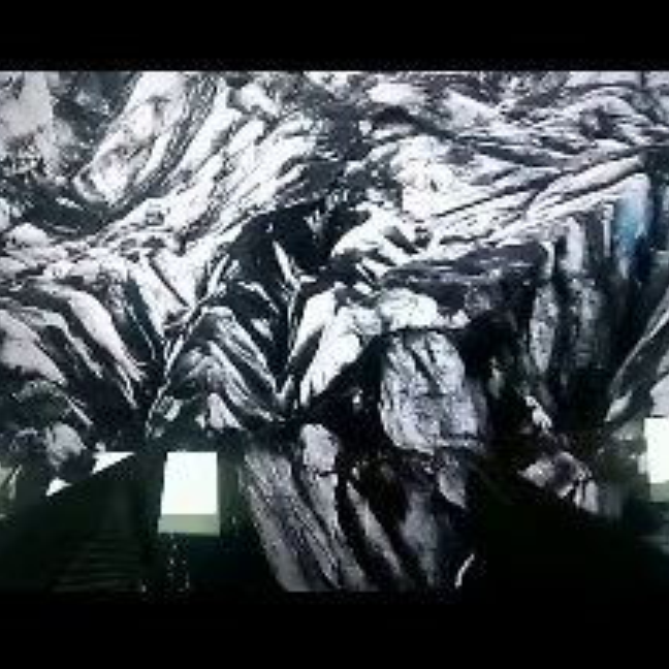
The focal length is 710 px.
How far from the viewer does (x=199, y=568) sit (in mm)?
481

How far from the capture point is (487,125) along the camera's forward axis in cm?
49.0

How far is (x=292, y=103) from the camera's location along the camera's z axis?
49.6cm

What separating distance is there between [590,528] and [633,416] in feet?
1.25

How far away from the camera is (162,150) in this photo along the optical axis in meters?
0.50

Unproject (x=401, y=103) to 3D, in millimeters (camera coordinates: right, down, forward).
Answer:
(45, -156, 493)

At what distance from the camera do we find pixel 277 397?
0.49m

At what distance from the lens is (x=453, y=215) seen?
19.12 inches

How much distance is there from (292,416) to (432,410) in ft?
0.31

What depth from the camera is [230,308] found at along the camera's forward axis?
491 mm

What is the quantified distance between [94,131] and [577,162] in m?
0.33

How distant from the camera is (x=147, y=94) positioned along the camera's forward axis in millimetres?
501

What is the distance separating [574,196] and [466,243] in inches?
2.99

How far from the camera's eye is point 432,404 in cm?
48.0

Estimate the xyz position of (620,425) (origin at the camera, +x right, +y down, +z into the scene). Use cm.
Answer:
(18.7, 6.0, 47.4)

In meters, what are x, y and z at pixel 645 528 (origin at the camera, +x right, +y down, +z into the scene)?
(0.201, 0.126, 0.470)

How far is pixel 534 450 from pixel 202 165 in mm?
297

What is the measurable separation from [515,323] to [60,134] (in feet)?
1.12
